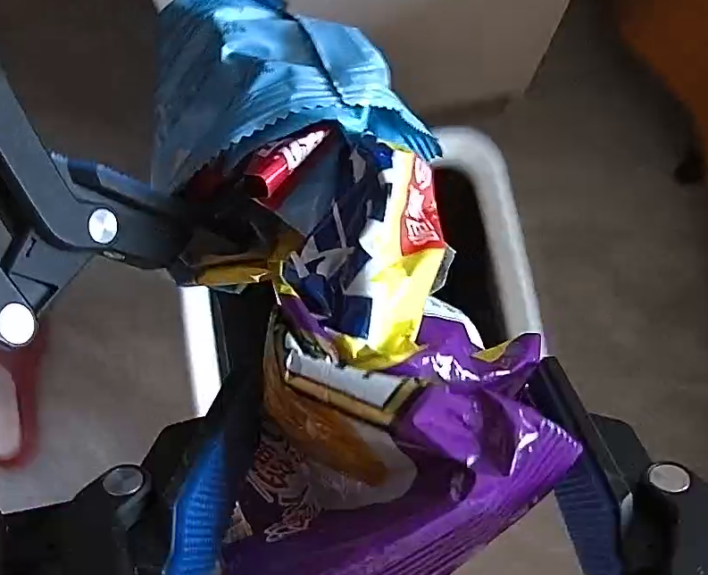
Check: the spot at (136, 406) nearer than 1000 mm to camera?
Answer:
yes
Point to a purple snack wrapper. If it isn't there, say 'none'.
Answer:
(387, 503)
